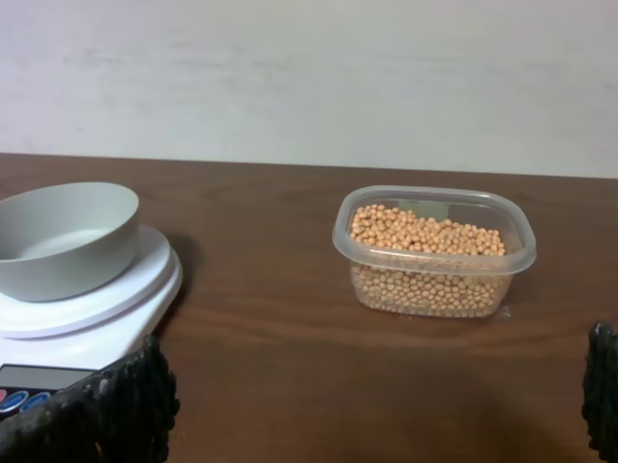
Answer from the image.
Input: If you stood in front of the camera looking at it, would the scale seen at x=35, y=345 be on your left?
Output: no
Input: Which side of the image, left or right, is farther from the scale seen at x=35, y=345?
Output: right
